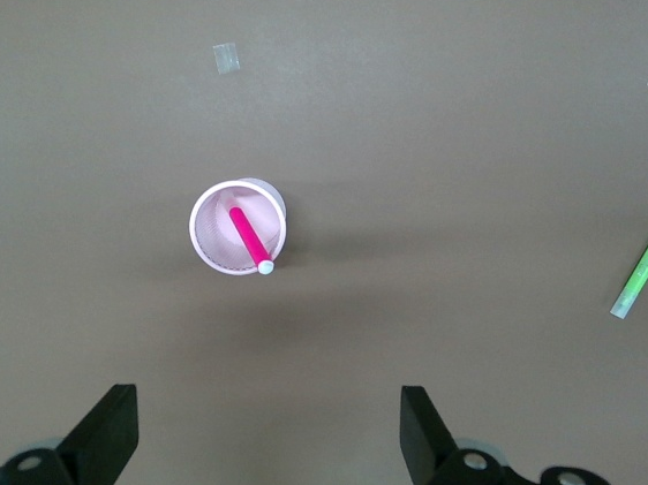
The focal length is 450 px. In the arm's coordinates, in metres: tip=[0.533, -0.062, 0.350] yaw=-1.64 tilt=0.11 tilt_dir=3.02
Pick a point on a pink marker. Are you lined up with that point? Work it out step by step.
Pink marker: pixel (261, 257)
Where the gripper would land: (291, 220)
Error right in the picture: about -0.026 m
Error up in the picture: about -0.015 m
Picture right, in the arm's axes = (cos(yaw), sin(yaw)) = (cos(-1.64), sin(-1.64)) = (-0.069, -0.998)
Picture up, in the arm's axes = (-sin(yaw), cos(yaw)) = (0.998, -0.069)
Move = error right * picture right + error up * picture up = -0.026 * (-0.069, -0.998) + (-0.015) * (0.998, -0.069) = (-0.013, 0.027) m
Target = tip + move = (0.533, -0.062) + (-0.013, 0.027) = (0.520, -0.035) m
Distance to move = sqrt((-0.013)^2 + 0.027^2) = 0.030 m
Lined up (within 0.02 m)? 0.030 >= 0.02, so no
